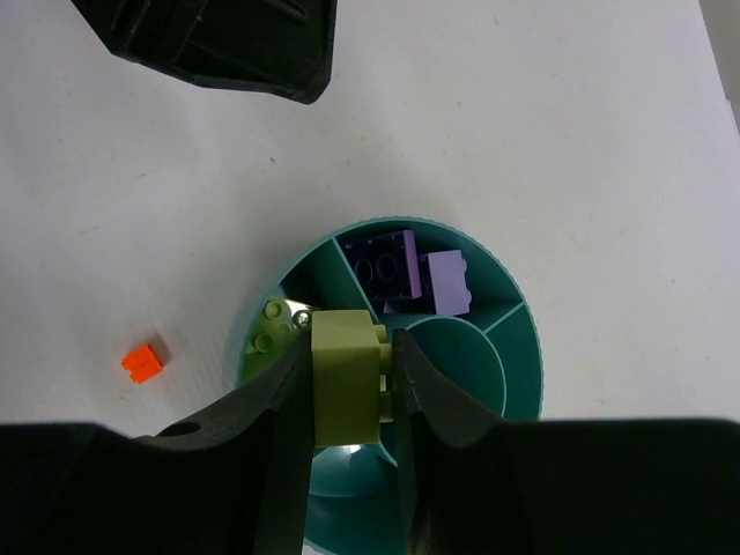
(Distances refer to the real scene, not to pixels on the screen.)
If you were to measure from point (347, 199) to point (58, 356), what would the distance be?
179 mm

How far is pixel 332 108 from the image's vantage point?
28.9 centimetres

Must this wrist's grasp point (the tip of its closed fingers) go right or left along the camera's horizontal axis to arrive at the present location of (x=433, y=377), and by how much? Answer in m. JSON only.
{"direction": "right", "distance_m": 0.019}

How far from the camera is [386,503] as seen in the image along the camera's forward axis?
23.8 cm

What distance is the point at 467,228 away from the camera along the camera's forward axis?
0.325 m

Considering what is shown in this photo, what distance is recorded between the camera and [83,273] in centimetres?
23.0

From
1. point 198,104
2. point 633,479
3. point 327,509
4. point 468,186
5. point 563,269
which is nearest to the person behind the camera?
point 633,479

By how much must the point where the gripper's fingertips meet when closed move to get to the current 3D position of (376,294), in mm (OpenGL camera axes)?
(7, 13, -70)

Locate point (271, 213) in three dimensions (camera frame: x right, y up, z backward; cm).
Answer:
(-6.0, 4.0, -27.0)

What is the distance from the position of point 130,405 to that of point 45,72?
0.573 ft

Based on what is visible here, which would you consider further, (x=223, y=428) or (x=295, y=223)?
(x=295, y=223)

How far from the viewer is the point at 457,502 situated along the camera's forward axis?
0.050 m

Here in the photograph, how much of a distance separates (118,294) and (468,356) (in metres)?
0.180

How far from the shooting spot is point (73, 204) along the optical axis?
230 millimetres

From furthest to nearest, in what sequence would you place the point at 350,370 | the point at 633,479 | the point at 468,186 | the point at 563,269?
the point at 563,269, the point at 468,186, the point at 350,370, the point at 633,479

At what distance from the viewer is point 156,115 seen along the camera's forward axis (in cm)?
24.8

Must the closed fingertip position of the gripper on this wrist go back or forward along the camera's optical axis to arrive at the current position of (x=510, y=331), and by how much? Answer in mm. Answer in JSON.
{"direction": "forward", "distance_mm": 85}

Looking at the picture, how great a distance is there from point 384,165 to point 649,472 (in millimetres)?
285

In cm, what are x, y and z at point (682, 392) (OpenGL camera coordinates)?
(28.2, -10.2, -41.1)

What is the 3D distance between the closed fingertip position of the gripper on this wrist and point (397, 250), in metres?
0.072

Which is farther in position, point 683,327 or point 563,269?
point 683,327

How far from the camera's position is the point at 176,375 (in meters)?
0.245

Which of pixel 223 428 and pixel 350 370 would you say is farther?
pixel 350 370

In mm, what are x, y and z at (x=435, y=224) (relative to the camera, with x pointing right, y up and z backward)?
(29, 26, -211)

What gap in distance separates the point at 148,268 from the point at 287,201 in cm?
8.6

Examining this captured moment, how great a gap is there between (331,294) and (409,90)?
180 millimetres

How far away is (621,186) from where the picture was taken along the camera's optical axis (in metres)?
0.393
